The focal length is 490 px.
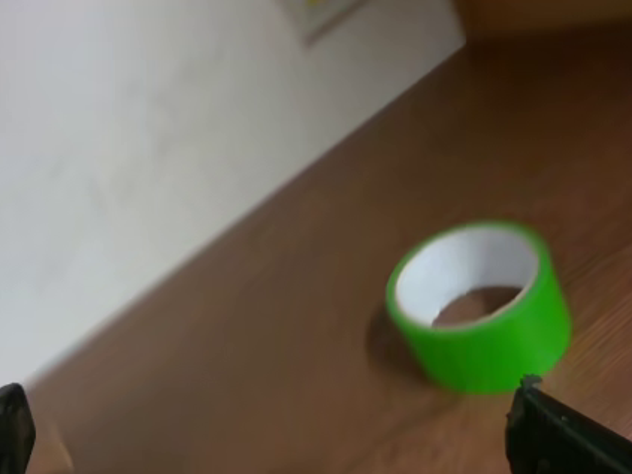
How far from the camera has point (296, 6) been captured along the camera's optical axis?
593mm

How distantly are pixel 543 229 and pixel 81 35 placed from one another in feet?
1.605

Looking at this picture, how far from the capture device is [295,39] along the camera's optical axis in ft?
2.005

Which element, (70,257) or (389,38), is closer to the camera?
(70,257)

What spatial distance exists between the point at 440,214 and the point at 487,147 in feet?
0.321

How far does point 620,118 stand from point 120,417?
490 millimetres

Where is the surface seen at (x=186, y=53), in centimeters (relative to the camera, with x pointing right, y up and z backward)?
(-15.3, 21.7, -55.6)

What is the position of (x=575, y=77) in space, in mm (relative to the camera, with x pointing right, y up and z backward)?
(252, 156, -494)

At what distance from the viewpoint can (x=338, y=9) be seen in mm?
619

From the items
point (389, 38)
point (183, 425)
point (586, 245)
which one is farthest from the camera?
point (389, 38)

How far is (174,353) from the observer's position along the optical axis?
460 millimetres

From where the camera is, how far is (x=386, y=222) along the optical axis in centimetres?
45.7

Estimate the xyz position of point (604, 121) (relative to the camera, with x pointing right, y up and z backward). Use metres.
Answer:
(0.232, 0.093, -0.412)

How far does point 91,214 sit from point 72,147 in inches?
3.23

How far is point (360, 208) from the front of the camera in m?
0.502

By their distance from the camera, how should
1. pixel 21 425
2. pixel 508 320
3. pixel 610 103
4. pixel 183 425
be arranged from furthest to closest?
pixel 610 103, pixel 183 425, pixel 508 320, pixel 21 425

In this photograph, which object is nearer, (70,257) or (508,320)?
(508,320)

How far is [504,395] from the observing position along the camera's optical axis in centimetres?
26.8

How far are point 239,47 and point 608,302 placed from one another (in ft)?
1.563

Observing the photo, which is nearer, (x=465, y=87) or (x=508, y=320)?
(x=508, y=320)

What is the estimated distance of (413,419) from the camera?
0.925 feet

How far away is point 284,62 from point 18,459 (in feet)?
1.937

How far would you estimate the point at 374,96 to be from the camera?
0.683m
